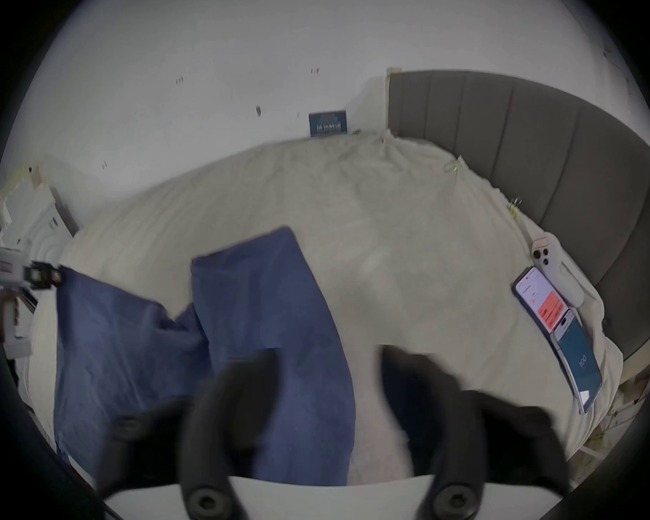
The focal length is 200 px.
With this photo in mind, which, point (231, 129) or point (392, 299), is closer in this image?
point (392, 299)

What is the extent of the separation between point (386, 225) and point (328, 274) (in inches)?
4.89

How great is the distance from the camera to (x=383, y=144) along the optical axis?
573mm

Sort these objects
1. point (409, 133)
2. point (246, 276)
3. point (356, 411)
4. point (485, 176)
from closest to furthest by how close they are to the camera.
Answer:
point (356, 411) < point (246, 276) < point (485, 176) < point (409, 133)

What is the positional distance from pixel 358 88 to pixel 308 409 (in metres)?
1.11

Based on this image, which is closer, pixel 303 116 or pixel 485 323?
pixel 485 323

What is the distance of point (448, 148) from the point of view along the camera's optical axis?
17.58 inches

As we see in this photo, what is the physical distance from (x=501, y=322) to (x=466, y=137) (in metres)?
0.45

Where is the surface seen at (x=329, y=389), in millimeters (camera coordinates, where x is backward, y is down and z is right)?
(-160, 118, 3)

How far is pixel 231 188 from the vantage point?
0.47m

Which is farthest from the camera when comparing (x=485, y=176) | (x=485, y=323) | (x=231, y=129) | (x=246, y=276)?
(x=231, y=129)

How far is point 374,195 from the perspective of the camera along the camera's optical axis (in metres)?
0.36

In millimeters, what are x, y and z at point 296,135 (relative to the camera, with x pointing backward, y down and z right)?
(-840, -590, -140)

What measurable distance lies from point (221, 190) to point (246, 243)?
0.932ft

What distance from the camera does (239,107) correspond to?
68.9 cm

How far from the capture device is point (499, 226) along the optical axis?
262 mm

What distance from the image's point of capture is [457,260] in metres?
0.24

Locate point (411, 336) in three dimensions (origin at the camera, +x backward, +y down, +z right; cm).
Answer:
(-18.6, 7.9, 8.8)

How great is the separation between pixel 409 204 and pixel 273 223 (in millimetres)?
240

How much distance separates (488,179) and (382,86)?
0.76 meters

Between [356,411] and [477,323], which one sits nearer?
[356,411]

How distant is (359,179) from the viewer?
16.18 inches

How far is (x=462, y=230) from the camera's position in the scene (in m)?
0.27
